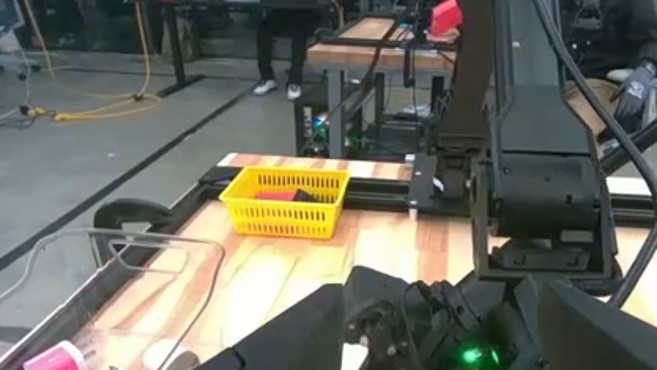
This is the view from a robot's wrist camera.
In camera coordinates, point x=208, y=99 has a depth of 4.633 m.
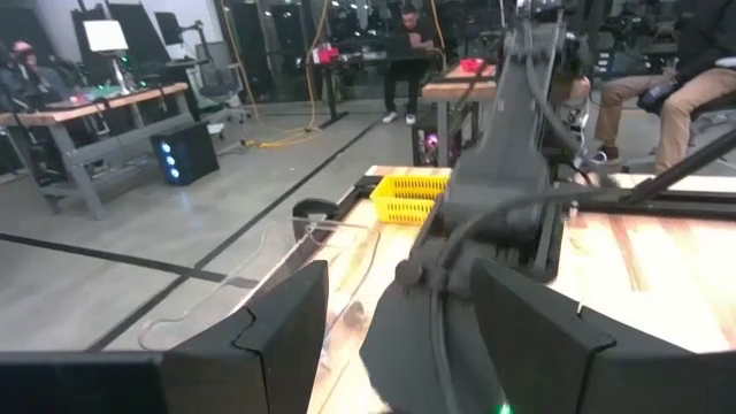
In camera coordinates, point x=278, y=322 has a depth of 0.067 m.
